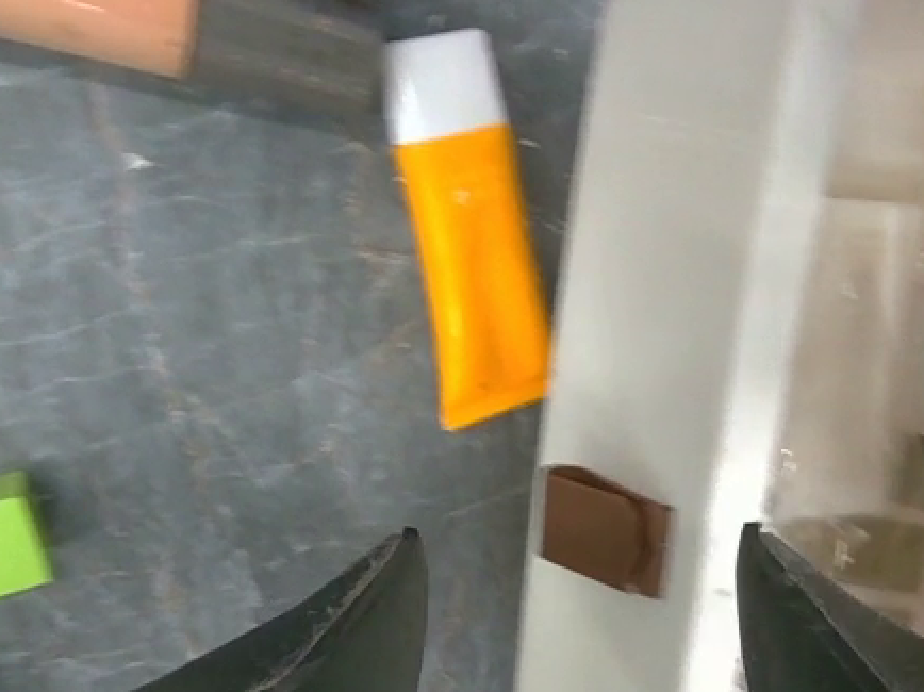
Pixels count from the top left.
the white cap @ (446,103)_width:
1.3in.
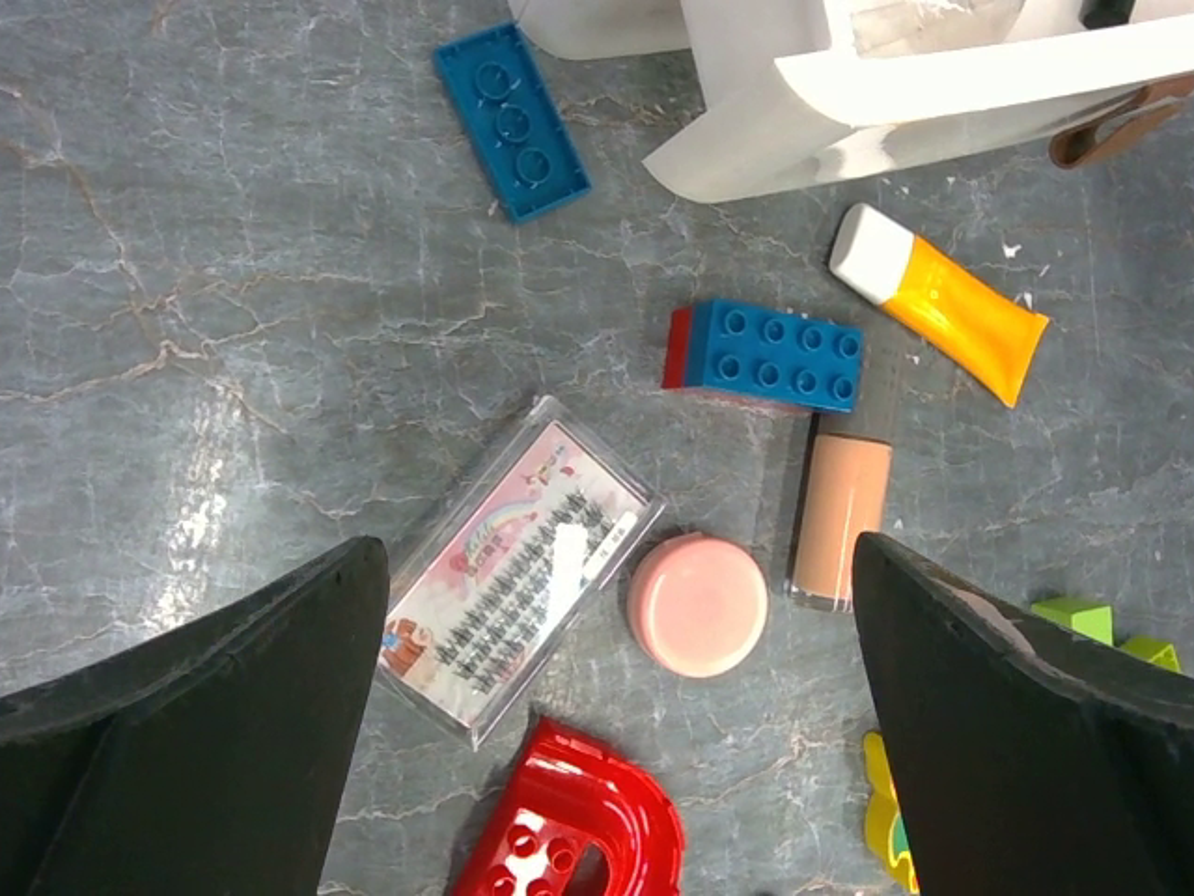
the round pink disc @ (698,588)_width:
2.3in.
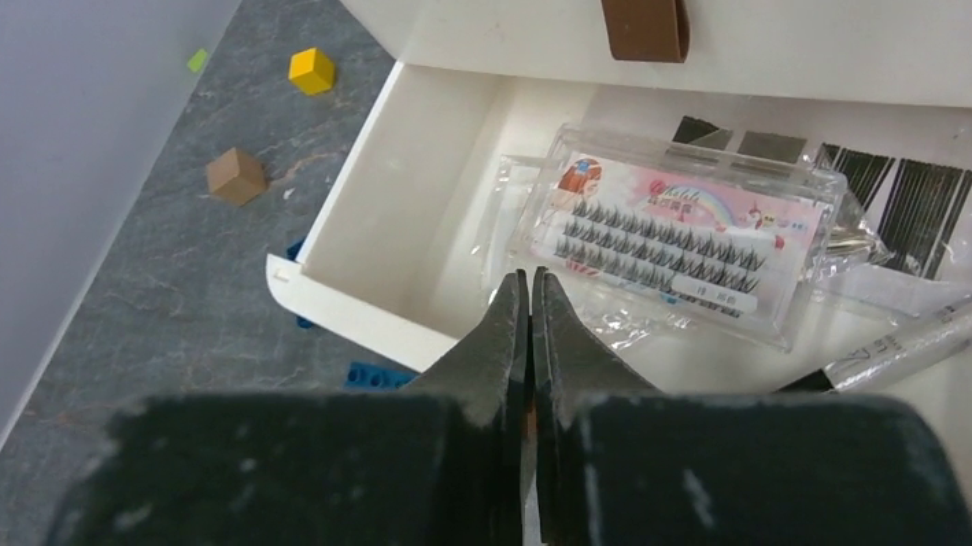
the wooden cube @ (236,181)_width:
1.7in.
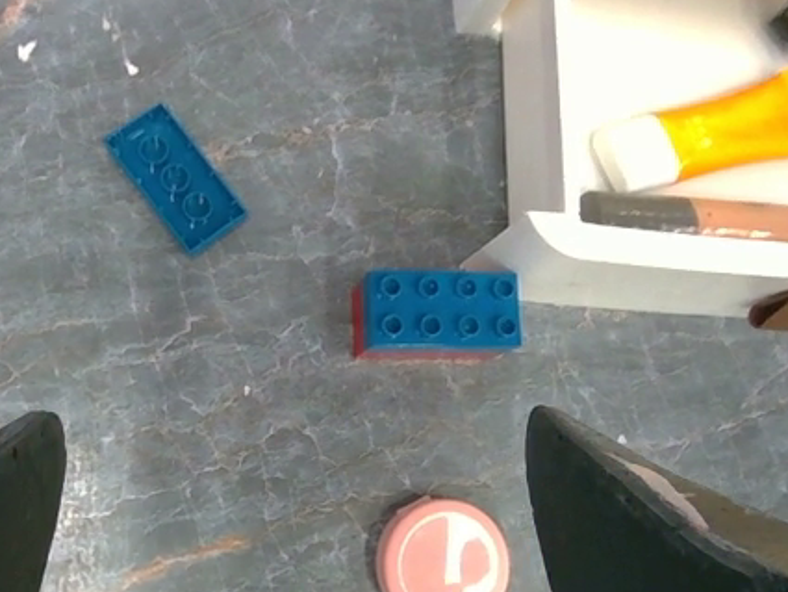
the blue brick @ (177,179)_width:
1.2in.
